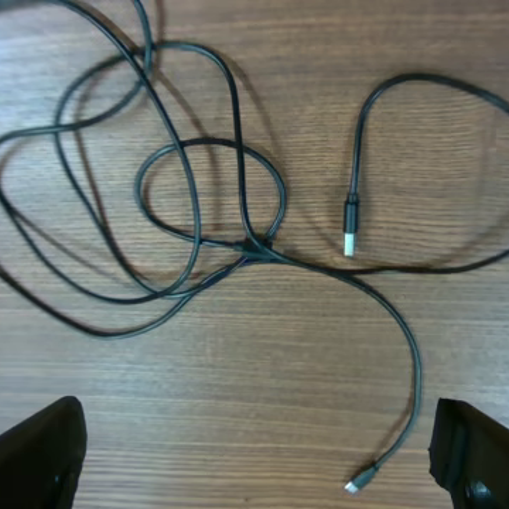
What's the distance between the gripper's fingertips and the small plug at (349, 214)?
166 mm.

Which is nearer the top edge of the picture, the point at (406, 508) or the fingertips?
The fingertips.

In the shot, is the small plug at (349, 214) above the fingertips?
Yes.

